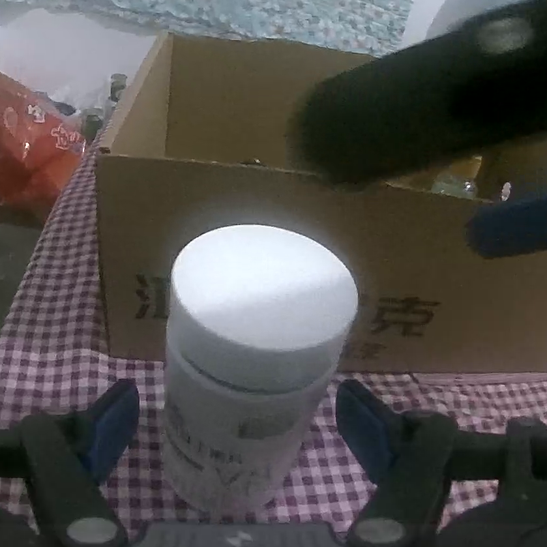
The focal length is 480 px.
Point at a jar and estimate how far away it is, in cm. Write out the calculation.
Pixel: (263, 305)
Opposite edges: (166, 363), (330, 377)
Size in pixels = √((330 − 166)² + (377 − 363)²) = 165 px
Actual size ≈ 4.9 cm
Depth = focal length × actual size ÷ size in pixels = 480 × 4.9 ÷ 165 = 14.3 cm
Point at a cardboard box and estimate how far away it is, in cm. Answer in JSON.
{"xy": [205, 105], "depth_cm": 39.2}
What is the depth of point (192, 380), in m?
0.137
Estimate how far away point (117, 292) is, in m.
0.228
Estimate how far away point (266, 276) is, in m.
0.139
